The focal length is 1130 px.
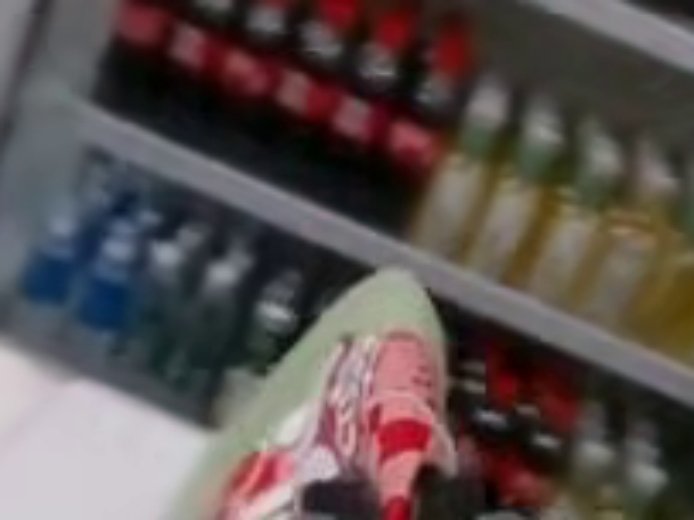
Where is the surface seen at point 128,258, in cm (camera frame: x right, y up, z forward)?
(-27.7, 0.3, 142.2)

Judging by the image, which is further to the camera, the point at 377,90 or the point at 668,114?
the point at 668,114

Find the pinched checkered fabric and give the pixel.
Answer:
(374,398)

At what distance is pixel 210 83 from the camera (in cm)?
135.1

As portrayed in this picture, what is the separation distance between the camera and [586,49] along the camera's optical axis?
1561mm

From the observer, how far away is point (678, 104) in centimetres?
156.7

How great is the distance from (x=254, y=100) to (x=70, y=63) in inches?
9.07

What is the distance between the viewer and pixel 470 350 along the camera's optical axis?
1.495 meters

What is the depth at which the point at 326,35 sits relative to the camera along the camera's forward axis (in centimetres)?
132.5

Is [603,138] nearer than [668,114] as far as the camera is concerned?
Yes

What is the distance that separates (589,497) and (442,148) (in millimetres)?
477

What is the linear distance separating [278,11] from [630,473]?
0.716 meters

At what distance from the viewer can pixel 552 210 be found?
135.9cm

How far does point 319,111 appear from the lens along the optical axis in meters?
1.336

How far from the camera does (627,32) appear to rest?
126.0cm

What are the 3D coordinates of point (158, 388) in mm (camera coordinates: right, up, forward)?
(-242, -163, 1452)

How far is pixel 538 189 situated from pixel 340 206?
0.779ft
